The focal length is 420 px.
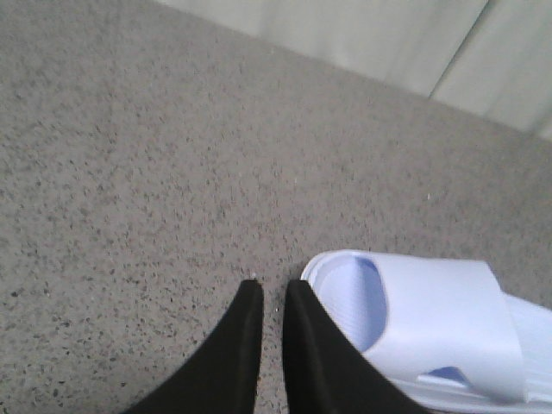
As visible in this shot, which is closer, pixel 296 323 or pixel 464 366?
pixel 296 323

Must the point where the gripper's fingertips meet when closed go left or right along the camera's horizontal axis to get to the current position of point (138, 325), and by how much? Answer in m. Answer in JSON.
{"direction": "left", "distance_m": 0.076}

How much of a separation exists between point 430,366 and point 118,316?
6.88 inches

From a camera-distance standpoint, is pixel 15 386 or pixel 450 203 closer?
pixel 15 386

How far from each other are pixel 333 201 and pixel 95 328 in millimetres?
216

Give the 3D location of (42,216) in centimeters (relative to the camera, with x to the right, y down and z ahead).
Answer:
(-14.4, 1.6, 26.4)

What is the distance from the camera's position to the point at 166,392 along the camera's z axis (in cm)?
6.4

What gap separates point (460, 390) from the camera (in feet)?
0.814

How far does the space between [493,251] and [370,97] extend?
0.804 ft

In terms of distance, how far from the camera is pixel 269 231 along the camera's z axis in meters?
0.321

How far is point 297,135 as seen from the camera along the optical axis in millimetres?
426

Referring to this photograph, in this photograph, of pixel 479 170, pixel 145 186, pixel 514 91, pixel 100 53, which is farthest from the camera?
pixel 514 91

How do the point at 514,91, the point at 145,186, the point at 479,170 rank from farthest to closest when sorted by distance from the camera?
1. the point at 514,91
2. the point at 479,170
3. the point at 145,186

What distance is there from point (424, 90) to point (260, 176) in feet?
1.175

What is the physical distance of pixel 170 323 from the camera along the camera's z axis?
0.244 m

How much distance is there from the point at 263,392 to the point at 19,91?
28.5 centimetres

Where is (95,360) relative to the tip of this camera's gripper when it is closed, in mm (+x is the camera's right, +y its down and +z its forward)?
(-91, 53, 100)

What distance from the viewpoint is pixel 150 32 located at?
47.0 centimetres

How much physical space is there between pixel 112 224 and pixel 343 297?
156 mm

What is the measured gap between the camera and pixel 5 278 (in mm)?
230

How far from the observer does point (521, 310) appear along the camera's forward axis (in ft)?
0.978

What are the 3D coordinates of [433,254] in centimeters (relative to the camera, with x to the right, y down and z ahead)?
(13.5, 5.6, 36.8)

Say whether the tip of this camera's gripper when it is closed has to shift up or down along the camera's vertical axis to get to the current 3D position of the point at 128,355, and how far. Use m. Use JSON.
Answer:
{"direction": "down", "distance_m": 0.053}

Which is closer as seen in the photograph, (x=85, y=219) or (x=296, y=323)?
(x=296, y=323)

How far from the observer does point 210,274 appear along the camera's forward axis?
276mm

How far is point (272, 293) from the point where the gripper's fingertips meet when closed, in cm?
16.9

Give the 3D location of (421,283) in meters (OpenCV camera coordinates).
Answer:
(0.089, 0.058, 0.264)
